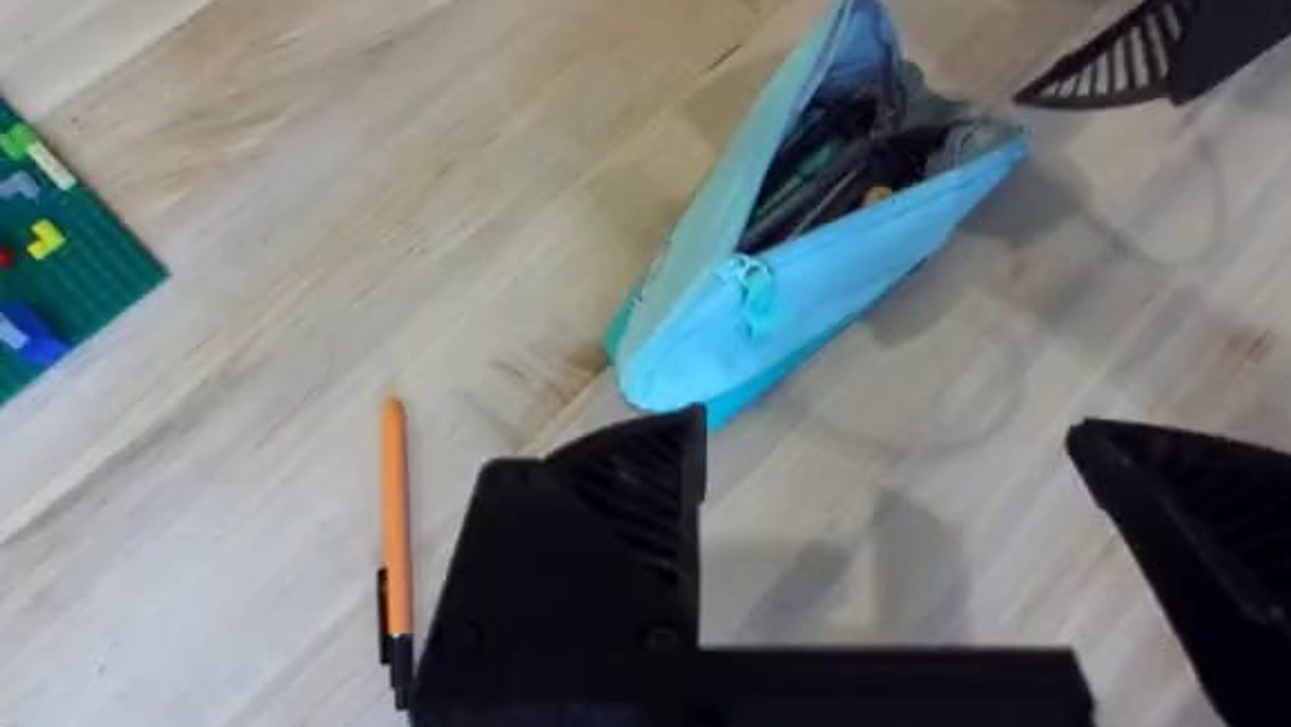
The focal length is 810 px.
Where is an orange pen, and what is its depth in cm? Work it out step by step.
Location: (393, 578)
Endpoints: (389, 398), (398, 707)
Apparent size = √((398 − 389)² + (707 − 398)²) = 309 px
True size ≈ 14.6 cm
Distance = focal length × true size / apparent size = 810 × 14.6 / 309 = 38.3 cm
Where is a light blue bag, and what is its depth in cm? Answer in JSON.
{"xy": [730, 313], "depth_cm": 35.5}
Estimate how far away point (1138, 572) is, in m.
0.420
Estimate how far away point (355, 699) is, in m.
0.375
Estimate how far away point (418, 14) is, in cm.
47.7
